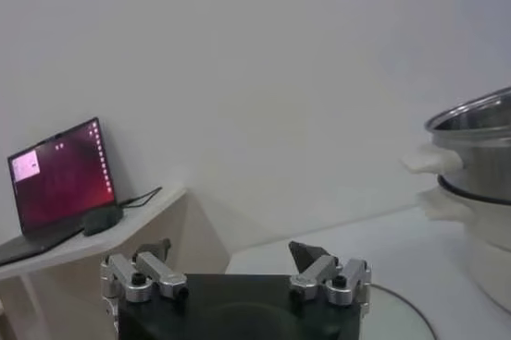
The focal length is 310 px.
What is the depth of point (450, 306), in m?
0.385
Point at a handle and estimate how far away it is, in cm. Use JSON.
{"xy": [432, 160], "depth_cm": 33.2}
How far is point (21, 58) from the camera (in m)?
0.874
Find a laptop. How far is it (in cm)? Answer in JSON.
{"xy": [60, 174], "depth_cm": 88.3}
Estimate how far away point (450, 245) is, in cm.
50.2
